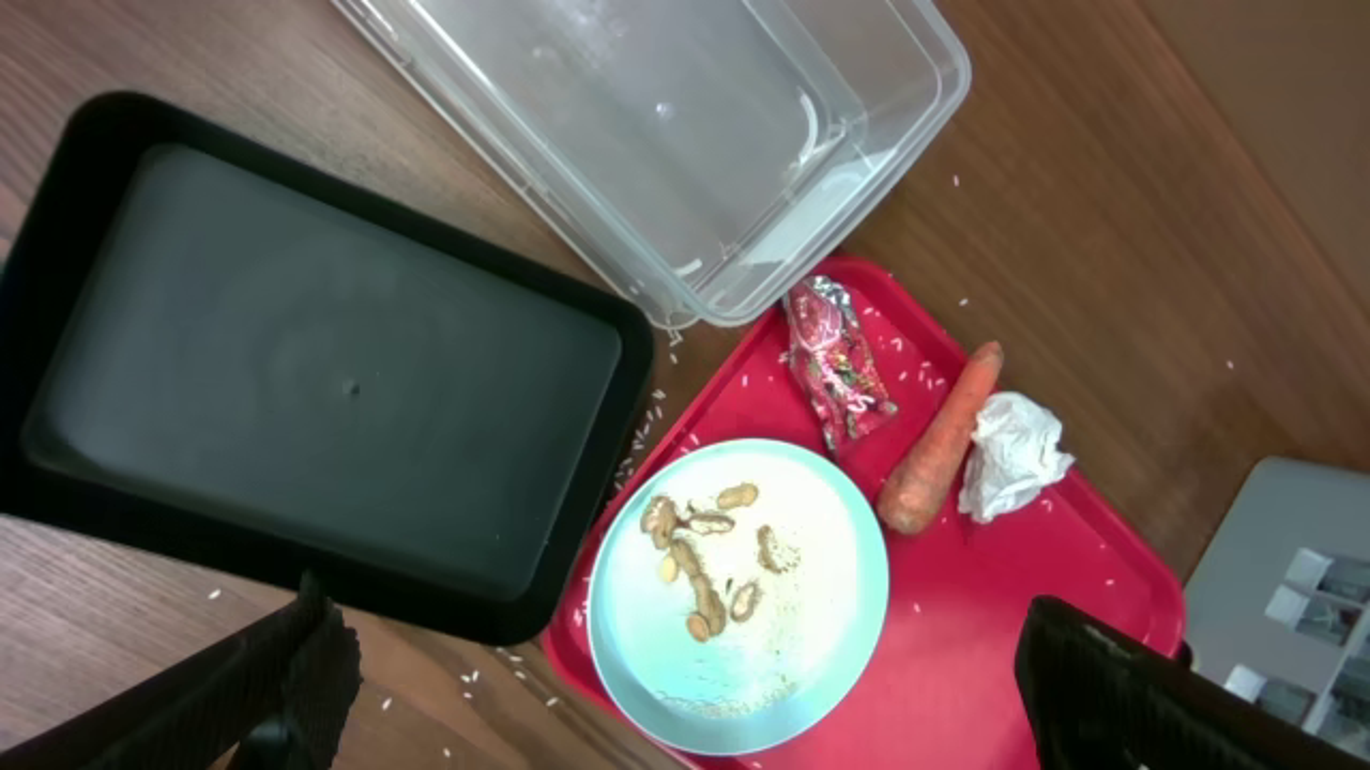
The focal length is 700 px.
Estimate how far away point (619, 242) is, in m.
0.386
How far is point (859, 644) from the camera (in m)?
0.422
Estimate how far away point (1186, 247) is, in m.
0.508
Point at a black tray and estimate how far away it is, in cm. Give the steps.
Position in the image: (326, 394)
Opposite edges: (231, 572), (377, 197)
Span in pixels = sqrt((377 - 231)^2 + (572 - 197)^2) = 402 px
Real span: about 19.5 cm
Depth = focal length * real span / span in pixels = 700 * 19.5 / 402 = 34.0 cm
